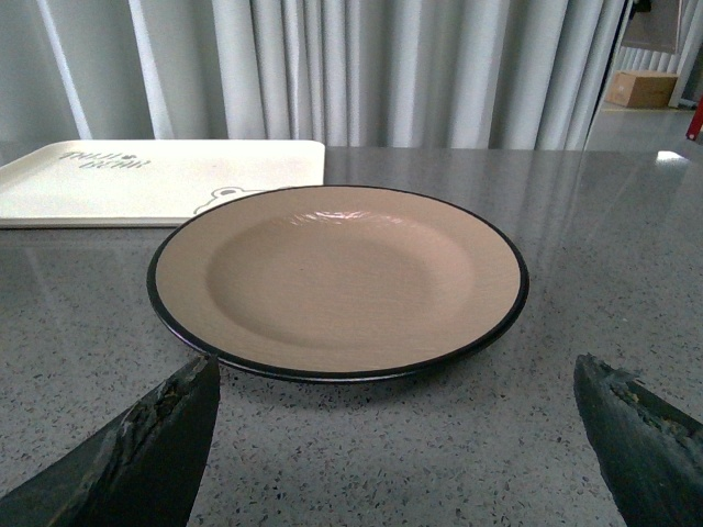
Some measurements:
In which direction and by how much should the end effector translate sideways to align with the empty beige plate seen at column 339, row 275 in centimetres?
Left: 1.7 cm
Along the line the hand is pointing, how far ahead of the fingertips does the empty beige plate lie?
A) 19.4 cm
B) 10.8 cm
A)
